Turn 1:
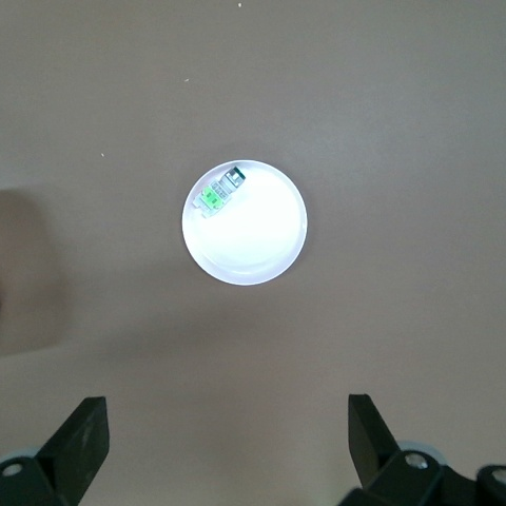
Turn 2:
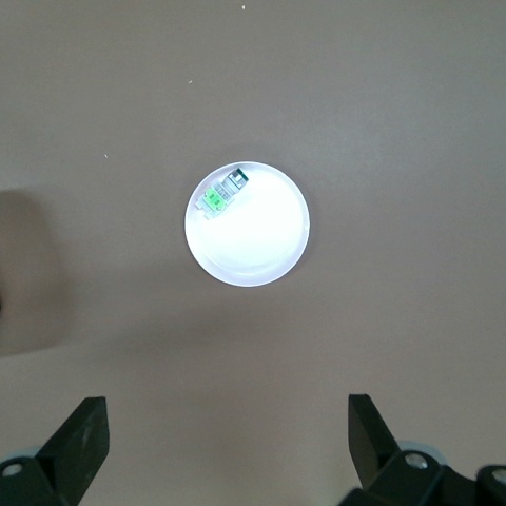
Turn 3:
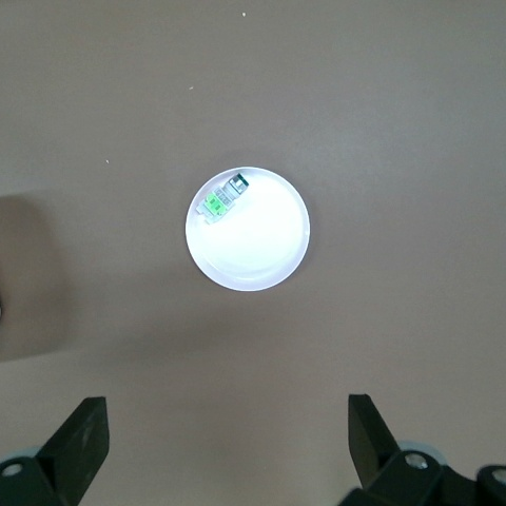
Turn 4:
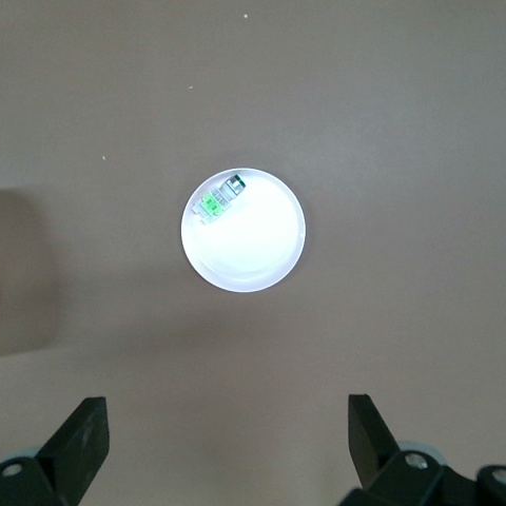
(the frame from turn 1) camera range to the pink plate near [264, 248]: 24.4 inches
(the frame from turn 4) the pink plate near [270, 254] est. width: 7.3 inches
